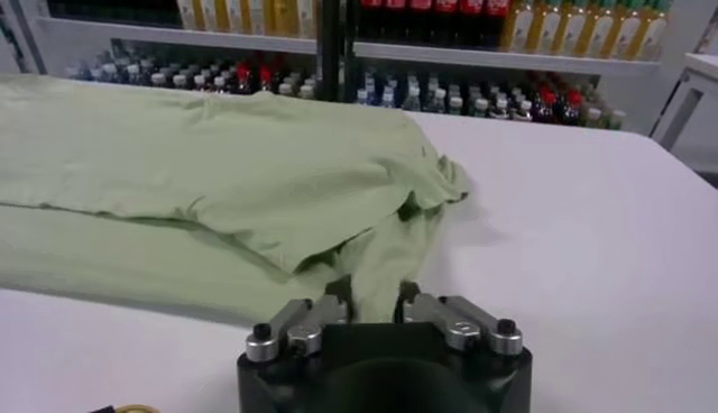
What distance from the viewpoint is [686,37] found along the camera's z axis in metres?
0.950

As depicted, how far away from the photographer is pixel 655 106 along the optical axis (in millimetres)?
1024

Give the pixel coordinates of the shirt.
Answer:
[387, 253]

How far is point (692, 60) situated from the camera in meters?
0.895
